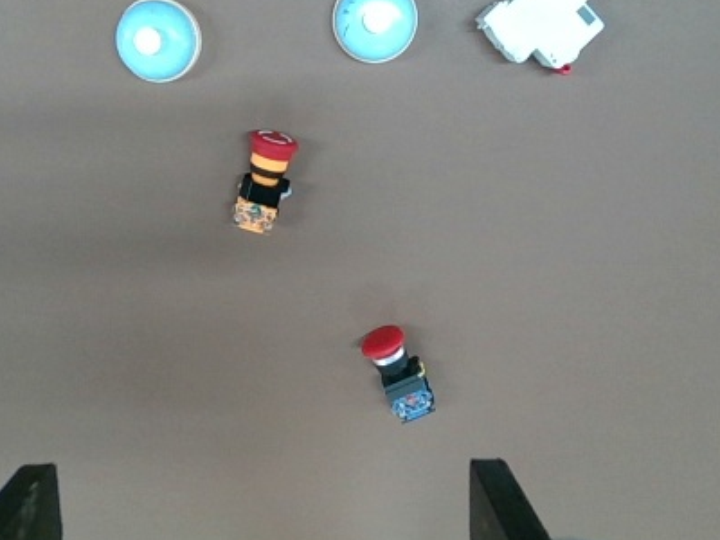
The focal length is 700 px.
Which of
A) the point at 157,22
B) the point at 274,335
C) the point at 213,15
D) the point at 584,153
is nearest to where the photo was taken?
the point at 157,22

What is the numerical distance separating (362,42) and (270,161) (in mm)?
112

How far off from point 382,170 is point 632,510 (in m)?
0.40

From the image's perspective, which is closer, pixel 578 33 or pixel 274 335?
pixel 578 33

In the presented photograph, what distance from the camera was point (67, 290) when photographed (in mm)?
588

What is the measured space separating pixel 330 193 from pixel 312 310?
0.341 ft

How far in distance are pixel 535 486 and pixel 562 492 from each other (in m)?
0.03

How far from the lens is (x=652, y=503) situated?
0.68 metres

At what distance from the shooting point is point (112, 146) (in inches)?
21.56

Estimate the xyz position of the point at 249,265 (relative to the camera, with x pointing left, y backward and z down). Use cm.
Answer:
(9.4, -58.6, -0.4)

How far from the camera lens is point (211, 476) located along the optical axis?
2.148 feet

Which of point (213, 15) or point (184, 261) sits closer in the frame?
point (213, 15)

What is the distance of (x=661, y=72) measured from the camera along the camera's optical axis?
54.1 cm

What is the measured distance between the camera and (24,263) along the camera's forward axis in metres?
0.58

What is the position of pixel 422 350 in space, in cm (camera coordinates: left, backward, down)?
(-5.3, -61.6, 6.8)

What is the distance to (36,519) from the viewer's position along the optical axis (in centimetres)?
13.7

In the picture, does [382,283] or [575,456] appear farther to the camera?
[575,456]

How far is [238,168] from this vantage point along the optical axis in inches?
21.95

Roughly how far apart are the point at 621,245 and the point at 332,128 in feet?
0.84

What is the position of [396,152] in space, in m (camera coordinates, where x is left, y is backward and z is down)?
(-0.029, -0.557, -0.095)

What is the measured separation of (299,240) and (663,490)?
16.05 inches

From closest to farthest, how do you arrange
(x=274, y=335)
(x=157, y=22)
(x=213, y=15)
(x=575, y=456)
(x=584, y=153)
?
(x=157, y=22) < (x=213, y=15) < (x=584, y=153) < (x=274, y=335) < (x=575, y=456)

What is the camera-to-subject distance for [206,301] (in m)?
0.59
